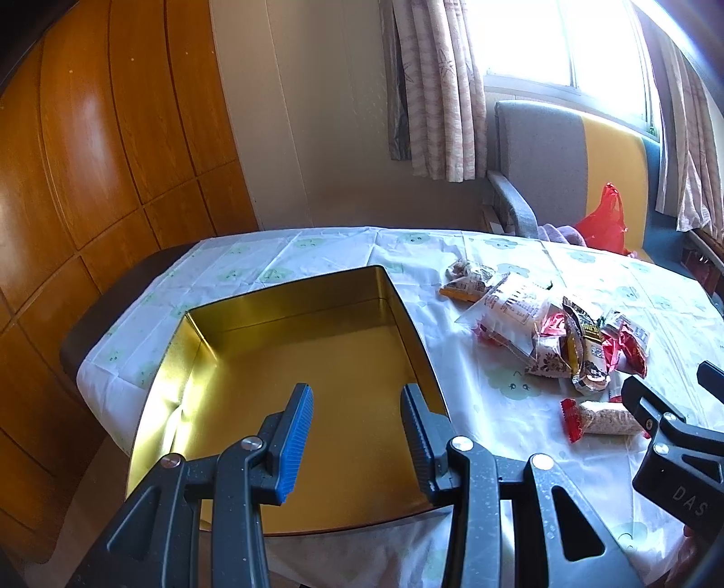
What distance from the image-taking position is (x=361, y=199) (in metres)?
1.452

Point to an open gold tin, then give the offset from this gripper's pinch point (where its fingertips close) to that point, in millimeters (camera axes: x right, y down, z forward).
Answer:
[394, 294], offset (41, -57, 165)

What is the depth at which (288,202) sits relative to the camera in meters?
1.607

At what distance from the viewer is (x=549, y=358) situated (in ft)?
0.753

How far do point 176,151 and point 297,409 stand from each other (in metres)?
1.552

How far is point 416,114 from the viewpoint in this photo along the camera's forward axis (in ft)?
2.904

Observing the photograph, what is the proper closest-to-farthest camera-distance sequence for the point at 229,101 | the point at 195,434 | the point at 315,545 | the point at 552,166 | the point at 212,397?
the point at 315,545, the point at 195,434, the point at 212,397, the point at 552,166, the point at 229,101

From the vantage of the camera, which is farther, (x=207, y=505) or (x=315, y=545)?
(x=207, y=505)

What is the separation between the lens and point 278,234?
0.622 meters

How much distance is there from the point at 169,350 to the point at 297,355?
0.532 feet

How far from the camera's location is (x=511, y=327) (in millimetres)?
250

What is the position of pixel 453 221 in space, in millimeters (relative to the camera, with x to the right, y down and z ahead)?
(519, -501, 1359)

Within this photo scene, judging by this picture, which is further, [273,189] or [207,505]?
[273,189]

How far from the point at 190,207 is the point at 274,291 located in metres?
1.280

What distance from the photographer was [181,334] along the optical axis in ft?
1.020

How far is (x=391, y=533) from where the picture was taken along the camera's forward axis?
0.158 meters

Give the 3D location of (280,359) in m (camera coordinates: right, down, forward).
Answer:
(-0.088, 0.051, 0.315)

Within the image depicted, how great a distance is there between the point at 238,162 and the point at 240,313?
1.613 m
